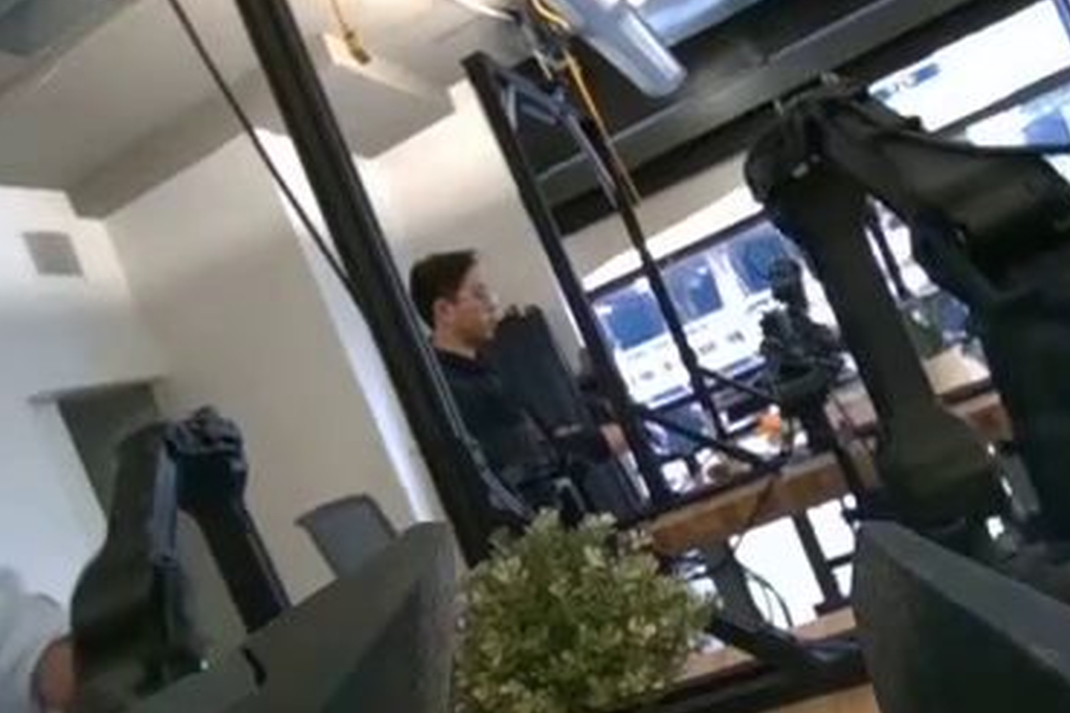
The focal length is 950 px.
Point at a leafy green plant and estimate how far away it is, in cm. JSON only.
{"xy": [578, 621], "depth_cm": 62.7}
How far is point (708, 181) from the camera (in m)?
4.420
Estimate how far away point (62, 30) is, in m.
2.560
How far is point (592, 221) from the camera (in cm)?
416.8
